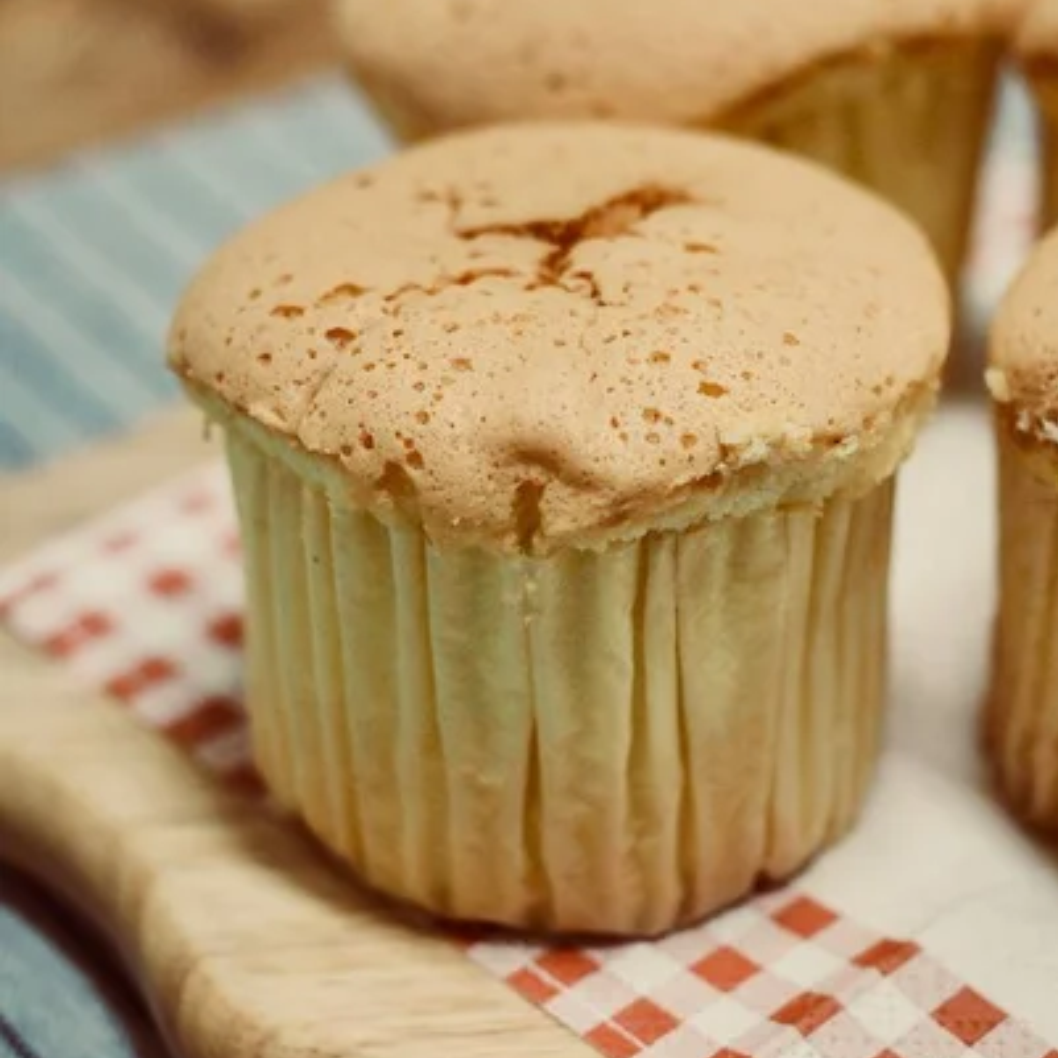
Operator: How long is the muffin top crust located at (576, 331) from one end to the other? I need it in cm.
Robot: 7.1 centimeters
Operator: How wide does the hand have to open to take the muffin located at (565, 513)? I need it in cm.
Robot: 7.5 centimeters
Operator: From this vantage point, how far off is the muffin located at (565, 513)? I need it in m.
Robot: 0.277 meters
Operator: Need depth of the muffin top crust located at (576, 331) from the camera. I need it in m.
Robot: 0.286 meters
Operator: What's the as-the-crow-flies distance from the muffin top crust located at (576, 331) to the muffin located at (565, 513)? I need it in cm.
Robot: 1.9 centimeters
